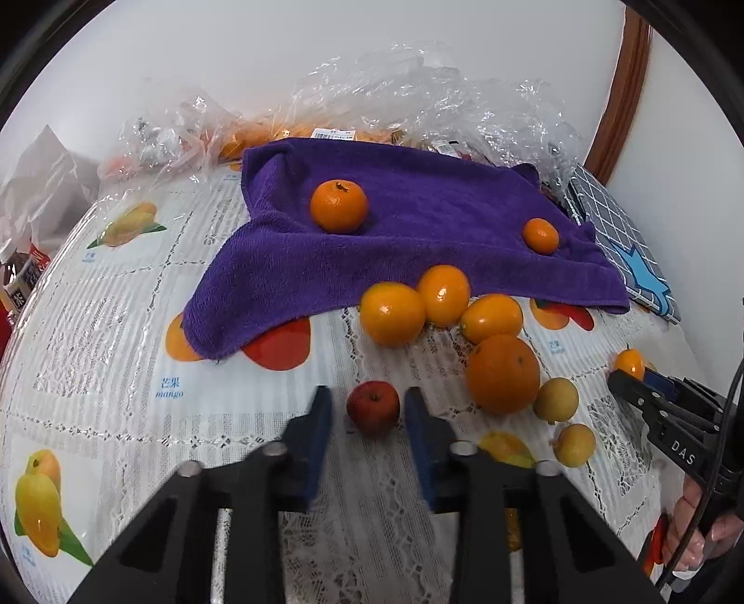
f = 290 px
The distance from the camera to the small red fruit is 4 inches.
